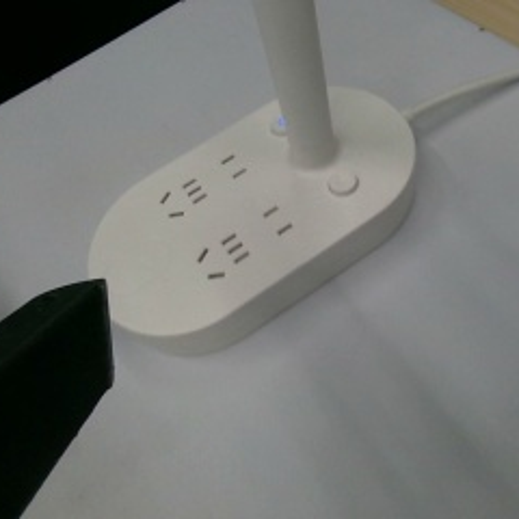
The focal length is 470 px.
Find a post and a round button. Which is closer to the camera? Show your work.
Post: pixel (297, 74), depth ≈ 18.9 cm
Round button: pixel (342, 182), depth ≈ 23.1 cm
Depths: 18.9 < 23.1
Closer to the camera: post
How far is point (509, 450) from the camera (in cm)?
18.9
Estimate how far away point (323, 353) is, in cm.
22.4
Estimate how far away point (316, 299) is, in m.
0.24
